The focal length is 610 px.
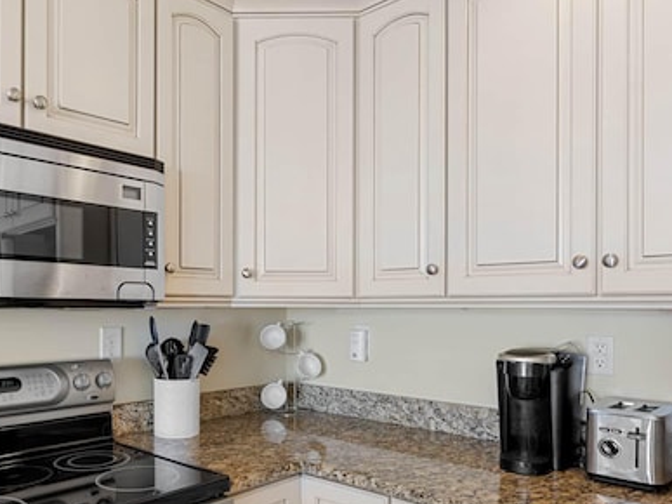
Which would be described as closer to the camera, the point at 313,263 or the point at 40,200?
the point at 40,200

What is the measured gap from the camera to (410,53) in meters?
1.90

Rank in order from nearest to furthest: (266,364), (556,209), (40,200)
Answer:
1. (40,200)
2. (556,209)
3. (266,364)

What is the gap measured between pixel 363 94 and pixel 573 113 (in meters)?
0.65

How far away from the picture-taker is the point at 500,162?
170 cm

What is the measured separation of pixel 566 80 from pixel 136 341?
4.72 ft

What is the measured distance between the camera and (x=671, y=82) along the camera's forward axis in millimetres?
1457

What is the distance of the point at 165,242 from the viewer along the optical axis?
5.65ft

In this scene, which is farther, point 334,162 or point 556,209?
point 334,162

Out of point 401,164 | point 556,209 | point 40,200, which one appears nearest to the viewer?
point 40,200

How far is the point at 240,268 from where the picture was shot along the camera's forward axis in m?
1.96

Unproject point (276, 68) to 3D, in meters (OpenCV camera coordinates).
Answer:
(-0.20, -0.59, 2.01)

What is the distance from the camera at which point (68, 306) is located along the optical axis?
1.43m

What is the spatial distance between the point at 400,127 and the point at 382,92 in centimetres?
13

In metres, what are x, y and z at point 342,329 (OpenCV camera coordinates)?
(0.02, 0.30, 2.36)

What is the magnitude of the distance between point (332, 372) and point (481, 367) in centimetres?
60

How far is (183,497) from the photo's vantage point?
1.31 m

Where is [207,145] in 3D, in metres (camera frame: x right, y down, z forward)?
(-0.40, -0.33, 1.88)

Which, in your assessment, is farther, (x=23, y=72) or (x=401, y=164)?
(x=401, y=164)

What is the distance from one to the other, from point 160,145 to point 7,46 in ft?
1.58

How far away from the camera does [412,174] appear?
6.16ft

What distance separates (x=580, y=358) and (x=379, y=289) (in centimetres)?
59

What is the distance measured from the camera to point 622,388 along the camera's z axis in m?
1.77
